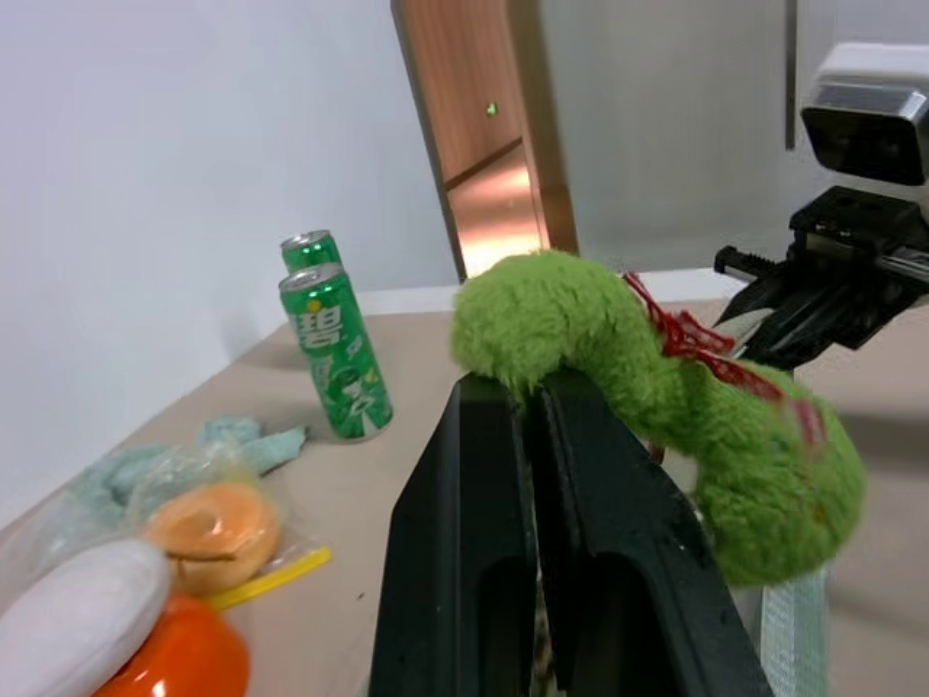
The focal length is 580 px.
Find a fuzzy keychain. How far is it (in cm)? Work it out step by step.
Position in the image: (639, 382)
Endpoints: (493, 265), (843, 546)
Size in pixels = √((843 - 493)² + (546 - 265)²) = 449 px
True size ≈ 7.8 cm
Depth = focal length × true size / size in pixels = 580 × 7.8 / 449 = 10.1 cm
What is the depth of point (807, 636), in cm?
24.8
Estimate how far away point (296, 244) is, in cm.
57.6
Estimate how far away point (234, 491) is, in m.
0.386
